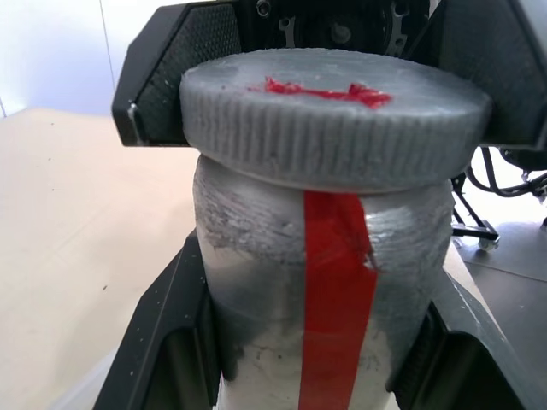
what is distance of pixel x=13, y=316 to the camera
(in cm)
25.9 centimeters or so.

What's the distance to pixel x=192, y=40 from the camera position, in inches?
Roughly 2.5 inches.

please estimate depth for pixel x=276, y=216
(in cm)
Roughly 5.3 centimeters.

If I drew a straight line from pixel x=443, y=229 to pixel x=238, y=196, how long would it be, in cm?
Estimated: 3.6 centimeters.

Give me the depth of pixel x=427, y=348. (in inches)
2.4 inches or so.

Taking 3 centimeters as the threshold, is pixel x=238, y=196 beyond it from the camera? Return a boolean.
True

